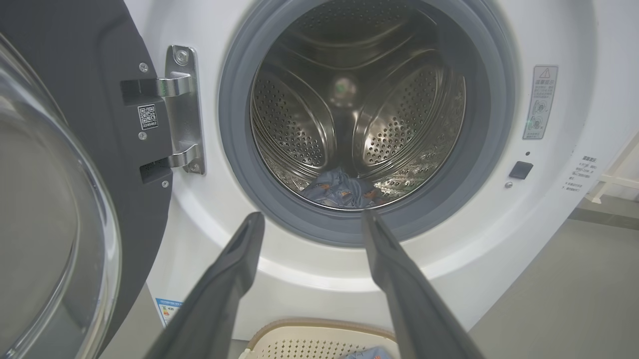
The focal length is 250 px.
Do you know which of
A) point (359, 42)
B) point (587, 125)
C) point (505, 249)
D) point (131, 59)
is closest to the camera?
point (131, 59)

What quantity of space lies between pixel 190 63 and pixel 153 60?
3.1cm

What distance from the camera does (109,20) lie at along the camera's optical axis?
0.15 metres

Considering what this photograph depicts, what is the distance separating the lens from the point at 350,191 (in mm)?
430

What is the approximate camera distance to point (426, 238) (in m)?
0.34

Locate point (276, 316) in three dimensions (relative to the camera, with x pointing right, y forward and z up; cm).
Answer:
(-7.2, 41.0, -24.4)

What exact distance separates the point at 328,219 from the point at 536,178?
0.887 ft

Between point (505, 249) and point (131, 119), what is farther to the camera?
point (505, 249)

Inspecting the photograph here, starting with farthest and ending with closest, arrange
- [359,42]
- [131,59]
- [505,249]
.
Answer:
[359,42], [505,249], [131,59]

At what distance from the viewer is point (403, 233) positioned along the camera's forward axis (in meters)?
0.34

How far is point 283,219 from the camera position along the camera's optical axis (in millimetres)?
327

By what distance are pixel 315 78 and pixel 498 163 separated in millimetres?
364

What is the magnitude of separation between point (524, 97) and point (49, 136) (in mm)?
388

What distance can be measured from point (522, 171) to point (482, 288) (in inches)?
7.84

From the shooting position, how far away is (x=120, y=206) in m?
0.20

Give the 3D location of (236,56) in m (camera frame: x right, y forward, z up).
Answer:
(-0.076, 0.221, 0.107)

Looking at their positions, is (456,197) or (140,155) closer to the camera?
(140,155)

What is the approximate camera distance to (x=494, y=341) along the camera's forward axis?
0.54 meters

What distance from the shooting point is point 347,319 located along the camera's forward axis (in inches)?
16.05

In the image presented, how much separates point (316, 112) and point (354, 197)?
0.22 m

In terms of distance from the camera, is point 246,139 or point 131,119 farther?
point 246,139

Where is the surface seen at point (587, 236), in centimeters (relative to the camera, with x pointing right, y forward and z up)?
(113.0, 97.1, -26.8)

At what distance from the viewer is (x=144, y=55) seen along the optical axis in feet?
0.59
